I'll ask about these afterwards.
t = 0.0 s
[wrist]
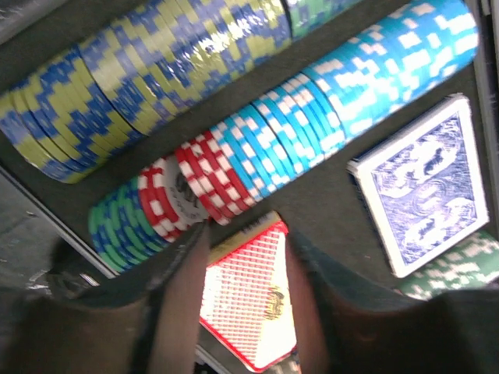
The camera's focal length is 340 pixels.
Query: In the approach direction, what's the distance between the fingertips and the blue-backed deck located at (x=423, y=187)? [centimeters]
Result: 3.3
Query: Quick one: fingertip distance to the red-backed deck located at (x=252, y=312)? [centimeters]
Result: 5.8
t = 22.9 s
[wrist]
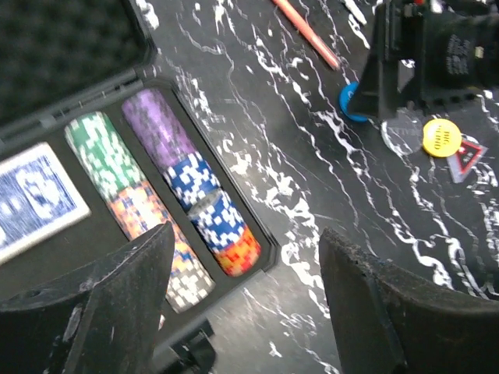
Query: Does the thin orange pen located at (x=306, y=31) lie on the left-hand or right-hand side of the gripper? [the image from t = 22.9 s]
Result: right
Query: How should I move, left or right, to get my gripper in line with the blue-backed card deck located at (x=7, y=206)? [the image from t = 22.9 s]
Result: left
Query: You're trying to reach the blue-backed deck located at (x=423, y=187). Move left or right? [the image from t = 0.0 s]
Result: right
